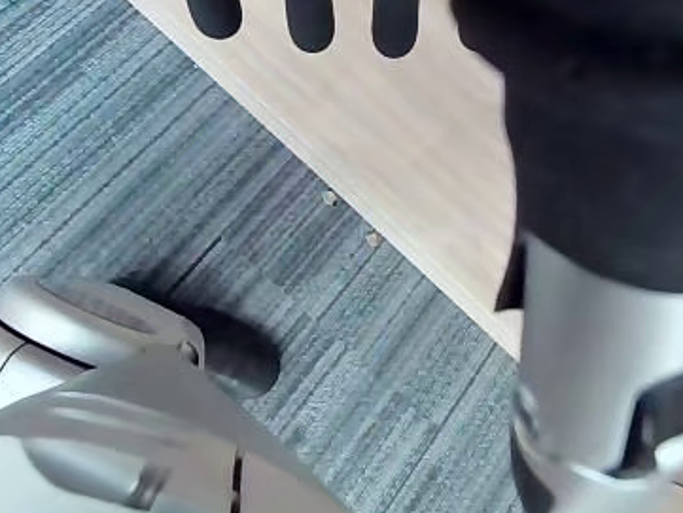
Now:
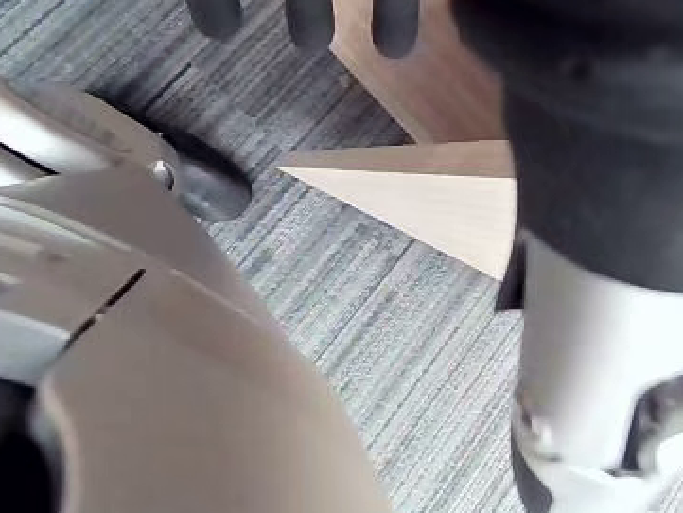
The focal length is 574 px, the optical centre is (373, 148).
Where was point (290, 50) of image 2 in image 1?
[318, 214]
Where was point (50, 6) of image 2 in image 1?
[88, 195]
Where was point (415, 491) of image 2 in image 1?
out of view
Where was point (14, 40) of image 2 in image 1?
[54, 231]
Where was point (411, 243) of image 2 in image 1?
[452, 409]
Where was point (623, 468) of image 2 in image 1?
on the gripper
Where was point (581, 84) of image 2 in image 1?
on the gripper
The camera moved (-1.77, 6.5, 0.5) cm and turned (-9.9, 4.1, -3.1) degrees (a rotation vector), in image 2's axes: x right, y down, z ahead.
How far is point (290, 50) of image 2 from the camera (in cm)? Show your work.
Same point in image 1: (318, 214)
Lens distortion: small
With the camera's turn undone = (318, 214) rotated by (9.9, -4.1, 3.1) degrees = (276, 110)
Shift in y = 110 − 50 = 60 px
Pixels from centre = 110 − 148 = -38 px
Depth = (focal length × move down − pixels from centre × move ahead) / shift = (574 × 6.5 − (-38) × 0.5) / 60 = (3731 − (-19)) / 60 = 3750 / 60 = 62.5 cm
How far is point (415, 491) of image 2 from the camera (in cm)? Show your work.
Same point in image 1: out of view, so can't triangulate
Depth by eye ≈ 65.7 cm
